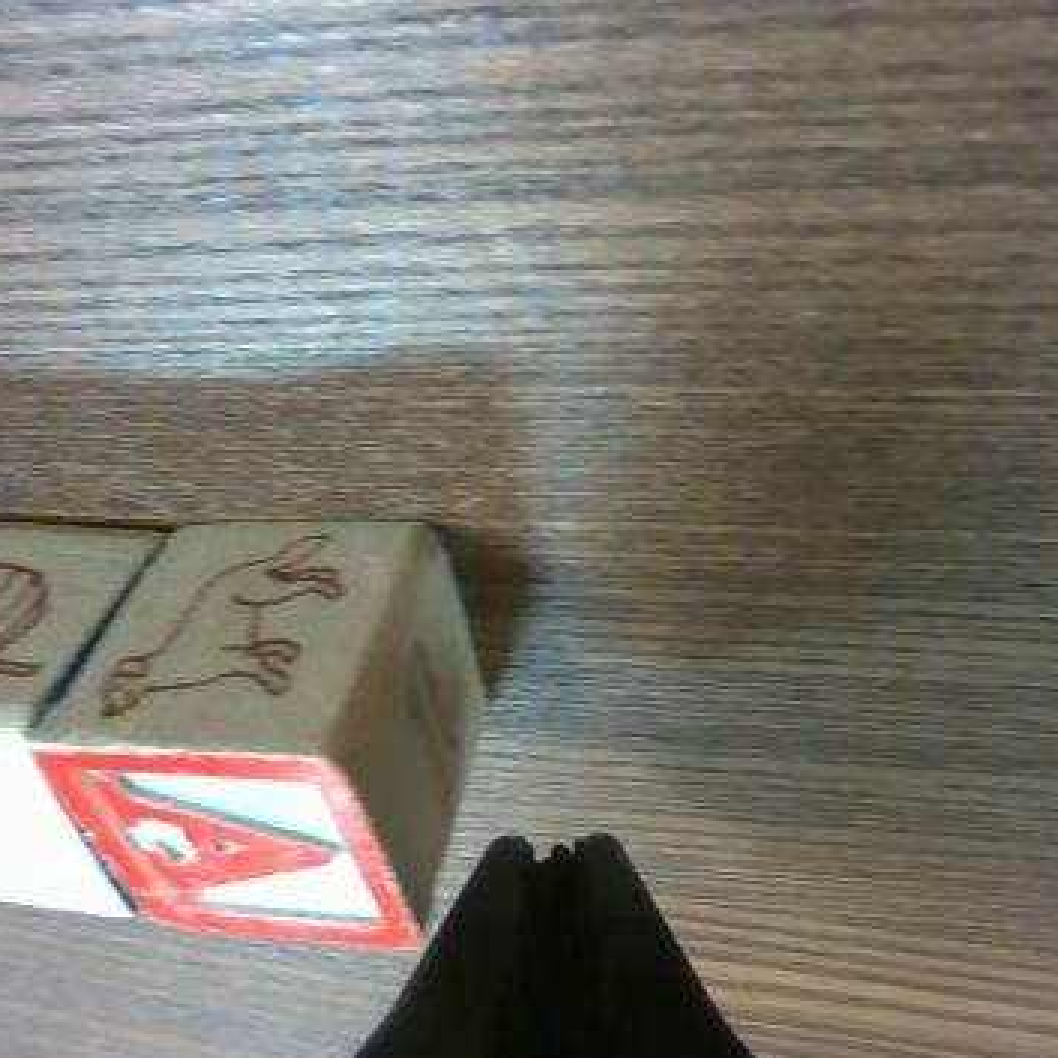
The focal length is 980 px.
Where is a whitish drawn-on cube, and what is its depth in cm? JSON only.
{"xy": [256, 735], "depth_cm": 8.0}
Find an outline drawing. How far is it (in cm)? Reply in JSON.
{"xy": [277, 579], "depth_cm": 9.4}
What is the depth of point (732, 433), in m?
0.09
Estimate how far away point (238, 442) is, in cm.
9.6
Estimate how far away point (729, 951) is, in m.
0.14
